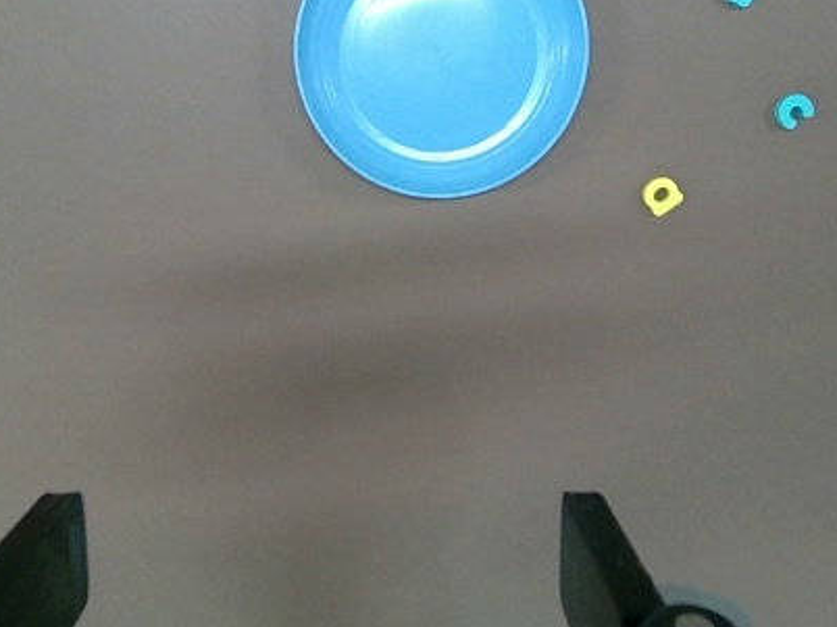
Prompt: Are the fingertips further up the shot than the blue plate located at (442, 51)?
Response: no

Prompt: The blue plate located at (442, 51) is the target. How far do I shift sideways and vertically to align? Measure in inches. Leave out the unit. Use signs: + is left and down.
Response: [-2.1, -5.2]

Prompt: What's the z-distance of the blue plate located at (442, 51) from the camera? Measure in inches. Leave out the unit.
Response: 21.8

